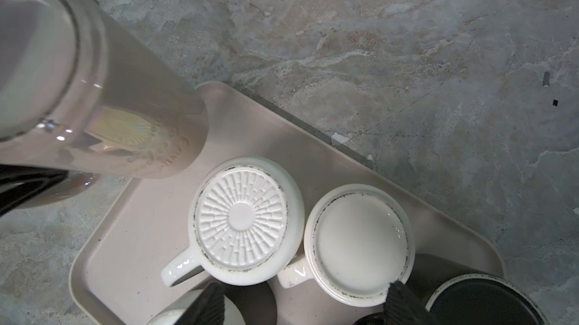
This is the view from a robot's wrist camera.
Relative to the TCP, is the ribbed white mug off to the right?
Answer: No.
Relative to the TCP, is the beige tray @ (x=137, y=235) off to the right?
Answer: No.
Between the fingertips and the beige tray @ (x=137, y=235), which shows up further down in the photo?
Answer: The fingertips.
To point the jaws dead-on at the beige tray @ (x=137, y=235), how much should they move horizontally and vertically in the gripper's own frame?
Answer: Left by 0.183 metres, down by 0.117 metres.
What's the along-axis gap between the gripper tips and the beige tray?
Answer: 0.153 metres.
